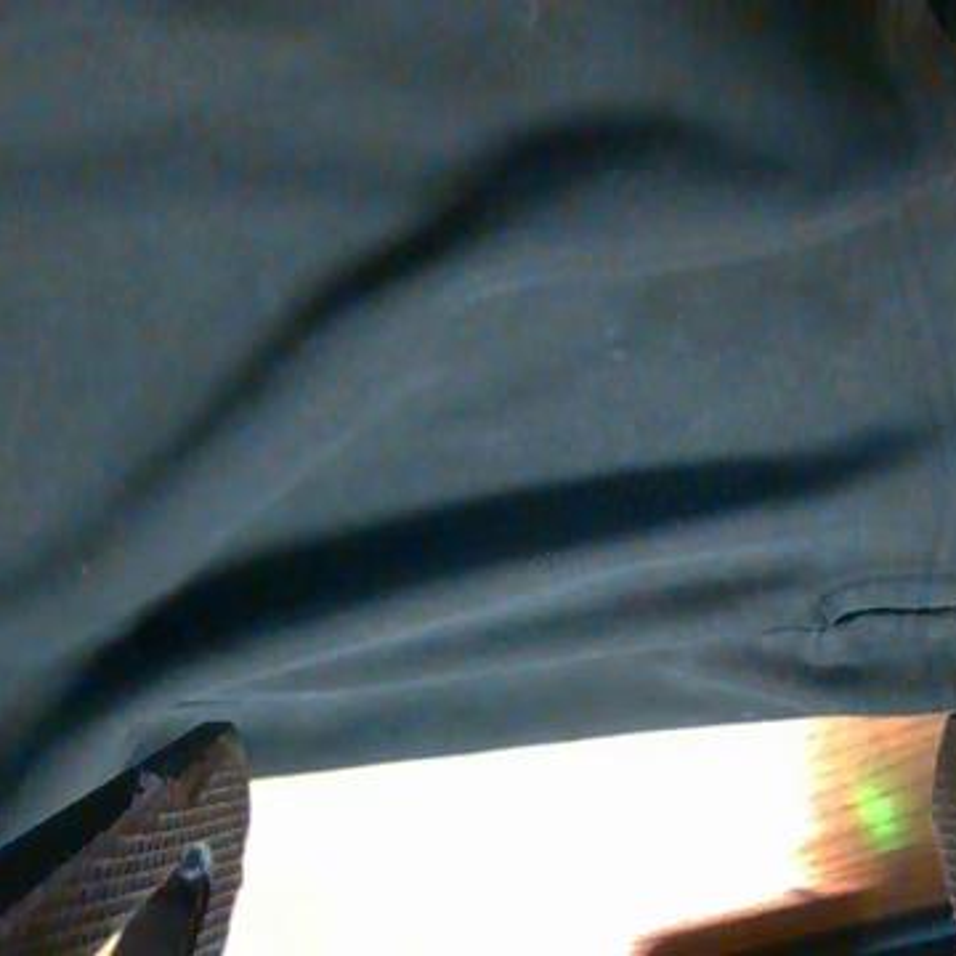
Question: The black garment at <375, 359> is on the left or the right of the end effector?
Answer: For the black garment at <375, 359>, it's left.

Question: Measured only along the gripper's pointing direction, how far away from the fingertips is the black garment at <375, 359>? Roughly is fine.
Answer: Around 0.12 metres to go.

